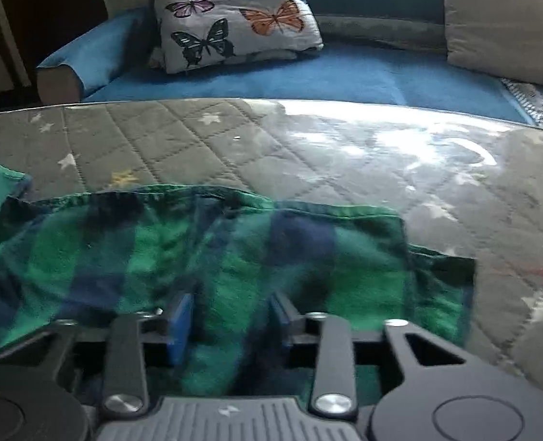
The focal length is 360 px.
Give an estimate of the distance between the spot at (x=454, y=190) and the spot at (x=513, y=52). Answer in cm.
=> 145.8 centimeters.
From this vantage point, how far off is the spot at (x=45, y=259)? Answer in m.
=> 0.209 meters.
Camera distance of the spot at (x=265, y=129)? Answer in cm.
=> 30.9 centimeters.
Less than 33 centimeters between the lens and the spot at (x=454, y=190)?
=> Yes.
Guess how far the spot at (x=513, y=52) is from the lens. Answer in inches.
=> 45.1 inches.
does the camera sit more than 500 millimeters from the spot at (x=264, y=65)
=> Yes.
